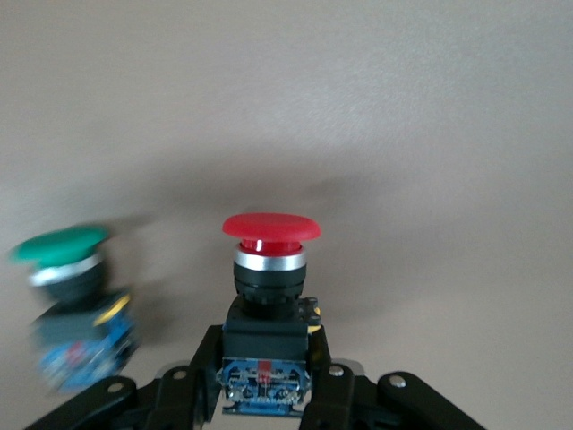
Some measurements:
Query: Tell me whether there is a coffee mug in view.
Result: No, there is no coffee mug in view.
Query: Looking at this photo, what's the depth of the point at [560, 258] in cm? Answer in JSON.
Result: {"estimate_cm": 19.5}
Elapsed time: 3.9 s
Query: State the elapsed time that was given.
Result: The elapsed time given is 3.9 s.
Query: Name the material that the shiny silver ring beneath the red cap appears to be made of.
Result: Metal or metallic-looking plastic
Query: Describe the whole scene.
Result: Two mushroom-shaped push buttons, one red and one green, stand out against a plain greyish surface. Each has a silver ring and a dark body with blue parts below, and the green one on the left looks blurry. Black gripper parts with screws reach in from the bottom edge around the red button.
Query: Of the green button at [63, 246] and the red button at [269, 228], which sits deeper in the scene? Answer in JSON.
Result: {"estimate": "green button"}
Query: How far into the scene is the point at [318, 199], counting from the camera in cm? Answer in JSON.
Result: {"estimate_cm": 18.7}
